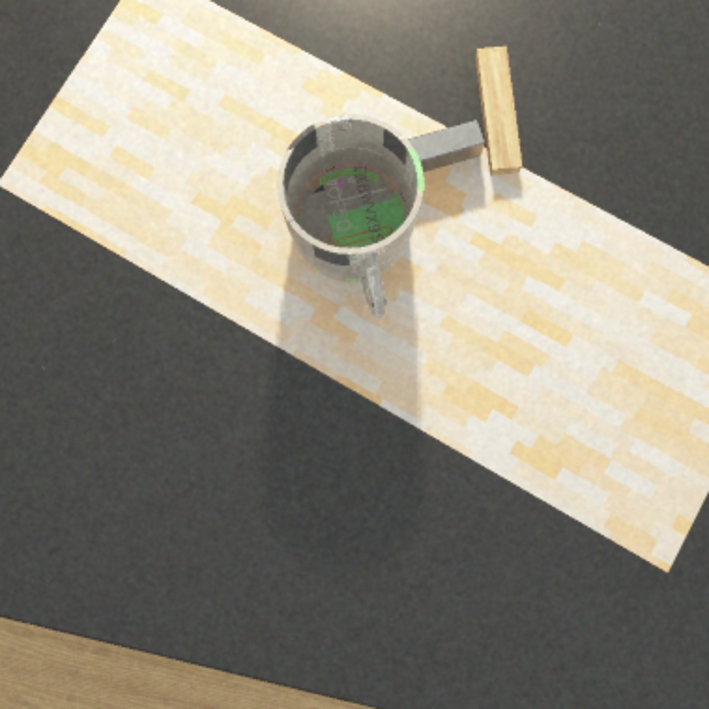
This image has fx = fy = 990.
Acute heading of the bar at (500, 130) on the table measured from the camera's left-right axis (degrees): 85 degrees
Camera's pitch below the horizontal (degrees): 82 degrees
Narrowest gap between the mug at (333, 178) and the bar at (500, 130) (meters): 0.066 m
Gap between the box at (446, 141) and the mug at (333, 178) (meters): 0.012 m
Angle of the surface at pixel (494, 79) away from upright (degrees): 90 degrees
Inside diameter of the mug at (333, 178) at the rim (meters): 0.085 m
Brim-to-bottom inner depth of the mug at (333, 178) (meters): 0.100 m
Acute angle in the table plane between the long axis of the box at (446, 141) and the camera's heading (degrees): 76 degrees
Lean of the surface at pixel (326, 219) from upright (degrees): 90 degrees
